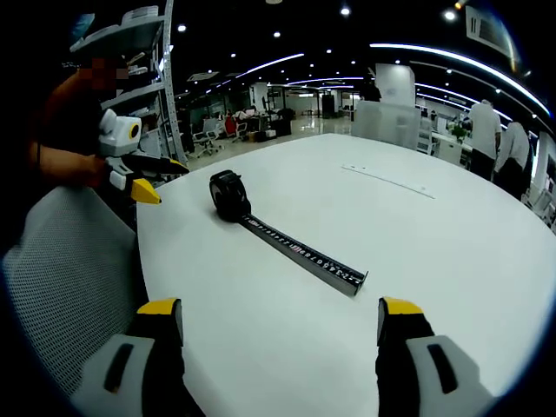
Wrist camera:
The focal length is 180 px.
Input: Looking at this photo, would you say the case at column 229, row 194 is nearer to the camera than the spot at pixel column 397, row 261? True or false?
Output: false
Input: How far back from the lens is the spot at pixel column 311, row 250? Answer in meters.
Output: Roughly 0.241 m.
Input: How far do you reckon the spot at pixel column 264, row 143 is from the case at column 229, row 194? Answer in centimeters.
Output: About 412.8 cm, straight-line.
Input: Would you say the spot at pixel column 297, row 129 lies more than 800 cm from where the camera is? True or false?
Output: false
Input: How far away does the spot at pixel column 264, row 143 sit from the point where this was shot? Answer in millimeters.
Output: Depth: 4096 mm.
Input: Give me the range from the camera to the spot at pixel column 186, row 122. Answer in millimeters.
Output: The camera is 3607 mm from the spot at pixel column 186, row 122.
